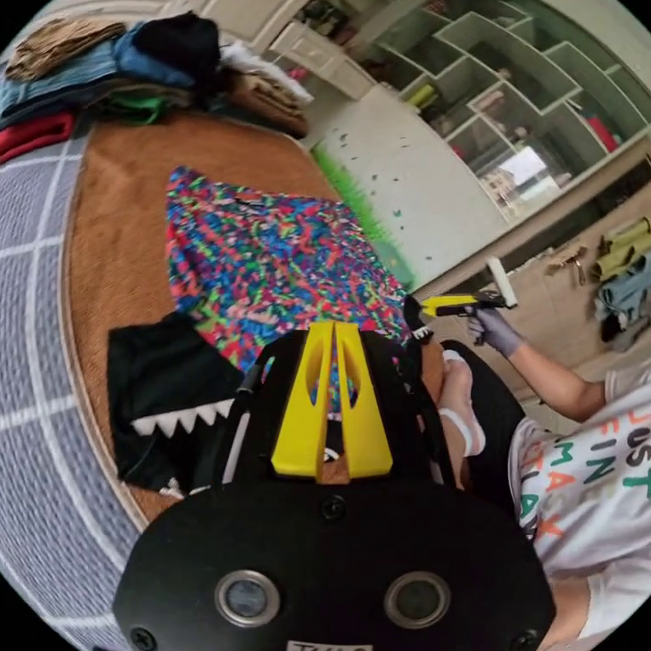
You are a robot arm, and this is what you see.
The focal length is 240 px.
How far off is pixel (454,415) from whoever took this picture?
about 68.2 centimetres
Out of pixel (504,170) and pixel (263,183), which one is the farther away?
pixel (504,170)
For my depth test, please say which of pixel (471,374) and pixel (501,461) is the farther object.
pixel (471,374)
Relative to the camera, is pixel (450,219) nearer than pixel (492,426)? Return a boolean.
false
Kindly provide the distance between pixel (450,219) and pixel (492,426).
about 190.5 centimetres
